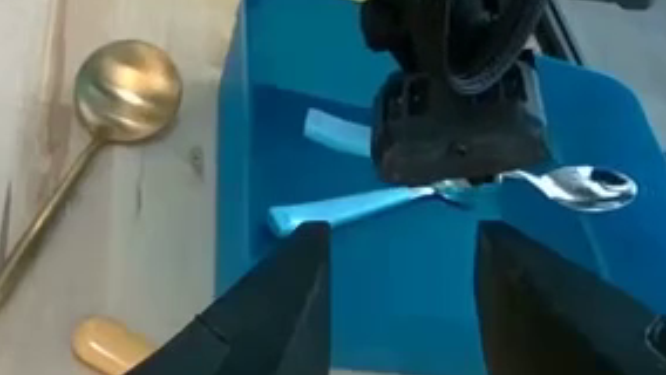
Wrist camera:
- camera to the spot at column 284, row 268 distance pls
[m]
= 0.089
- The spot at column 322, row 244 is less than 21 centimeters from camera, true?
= yep
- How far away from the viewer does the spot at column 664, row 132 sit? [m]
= 2.274
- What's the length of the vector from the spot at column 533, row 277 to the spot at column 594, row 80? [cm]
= 40.4
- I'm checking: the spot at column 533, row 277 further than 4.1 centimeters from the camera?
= yep
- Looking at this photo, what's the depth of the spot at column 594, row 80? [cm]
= 46.0
